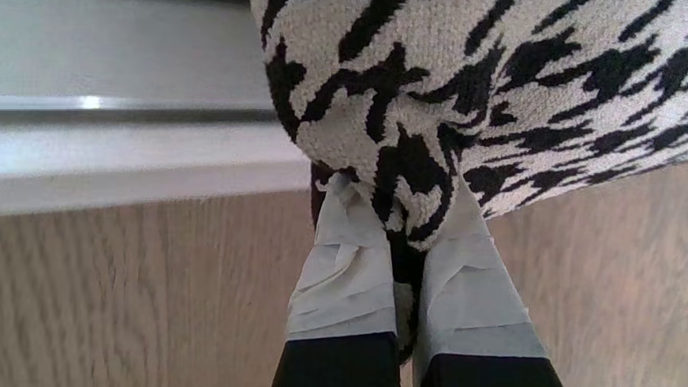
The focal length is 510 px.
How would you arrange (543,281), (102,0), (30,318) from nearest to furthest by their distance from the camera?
(102,0)
(30,318)
(543,281)

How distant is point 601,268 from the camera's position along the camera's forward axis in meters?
0.493

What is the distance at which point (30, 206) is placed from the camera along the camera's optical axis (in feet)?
0.725

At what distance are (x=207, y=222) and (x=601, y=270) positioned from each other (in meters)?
0.393

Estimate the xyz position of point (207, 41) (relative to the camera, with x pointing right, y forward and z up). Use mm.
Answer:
(-51, 189, 56)

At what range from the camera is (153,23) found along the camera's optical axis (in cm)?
17.9

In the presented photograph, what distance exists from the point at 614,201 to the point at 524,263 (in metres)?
0.123

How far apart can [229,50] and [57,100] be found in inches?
2.44

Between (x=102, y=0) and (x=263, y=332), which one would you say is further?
(x=263, y=332)

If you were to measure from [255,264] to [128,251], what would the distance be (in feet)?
0.226

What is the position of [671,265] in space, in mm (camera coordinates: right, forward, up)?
(363, 570, -80)

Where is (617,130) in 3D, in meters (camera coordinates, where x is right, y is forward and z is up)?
(0.069, 0.130, 0.016)

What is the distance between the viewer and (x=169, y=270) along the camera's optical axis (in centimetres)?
26.5

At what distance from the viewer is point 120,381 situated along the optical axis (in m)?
0.266

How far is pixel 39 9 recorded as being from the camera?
0.162 m

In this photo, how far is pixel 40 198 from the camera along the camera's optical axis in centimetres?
22.1

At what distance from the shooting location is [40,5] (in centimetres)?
16.1

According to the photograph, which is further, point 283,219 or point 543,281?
point 543,281

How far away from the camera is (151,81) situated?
0.186m

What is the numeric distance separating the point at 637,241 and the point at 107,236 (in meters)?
0.490

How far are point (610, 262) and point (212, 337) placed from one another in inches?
15.46

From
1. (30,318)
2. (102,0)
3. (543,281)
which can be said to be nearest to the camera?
(102,0)

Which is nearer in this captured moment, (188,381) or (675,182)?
(188,381)
